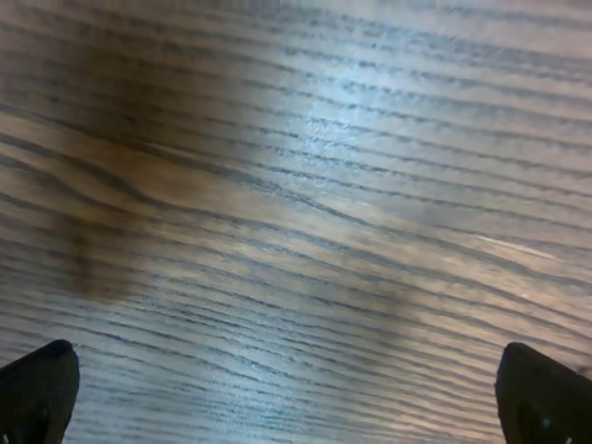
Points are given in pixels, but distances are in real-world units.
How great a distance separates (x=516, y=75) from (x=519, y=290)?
0.222 feet

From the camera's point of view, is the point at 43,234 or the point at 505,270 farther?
the point at 505,270

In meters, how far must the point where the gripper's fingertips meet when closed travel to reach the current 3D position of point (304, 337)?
0.031

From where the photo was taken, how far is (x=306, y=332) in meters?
0.125

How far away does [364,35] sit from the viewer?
0.348 feet

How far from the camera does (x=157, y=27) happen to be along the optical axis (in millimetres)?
98

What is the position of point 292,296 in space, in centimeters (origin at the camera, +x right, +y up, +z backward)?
(-0.1, -2.3, -12.1)

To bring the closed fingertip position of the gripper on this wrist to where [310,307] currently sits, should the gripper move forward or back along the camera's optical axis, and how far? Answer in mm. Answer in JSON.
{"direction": "forward", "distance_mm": 28}

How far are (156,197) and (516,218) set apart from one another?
0.109 metres

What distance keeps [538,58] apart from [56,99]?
13.1 cm

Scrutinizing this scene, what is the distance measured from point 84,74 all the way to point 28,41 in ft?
0.047

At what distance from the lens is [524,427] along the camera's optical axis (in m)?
0.082

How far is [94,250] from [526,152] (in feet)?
0.422

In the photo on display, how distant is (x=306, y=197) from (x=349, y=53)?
4.0 centimetres

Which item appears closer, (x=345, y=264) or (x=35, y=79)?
(x=35, y=79)

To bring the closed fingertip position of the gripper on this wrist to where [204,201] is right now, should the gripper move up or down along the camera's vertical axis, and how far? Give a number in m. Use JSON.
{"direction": "up", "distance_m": 0.039}

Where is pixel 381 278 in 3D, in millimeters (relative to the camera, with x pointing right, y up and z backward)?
(26, -17, -124)

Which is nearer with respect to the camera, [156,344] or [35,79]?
[35,79]

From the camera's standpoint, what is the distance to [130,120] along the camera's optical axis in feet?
0.335

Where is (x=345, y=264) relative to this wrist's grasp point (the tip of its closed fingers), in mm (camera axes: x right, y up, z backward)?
(19, 21, -26)

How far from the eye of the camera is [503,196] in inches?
4.88

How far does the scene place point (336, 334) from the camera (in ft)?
0.417

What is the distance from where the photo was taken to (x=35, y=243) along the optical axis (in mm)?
106

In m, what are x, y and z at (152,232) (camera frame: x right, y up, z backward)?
(-0.040, -0.003, -0.110)

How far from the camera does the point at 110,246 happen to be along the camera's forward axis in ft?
0.359
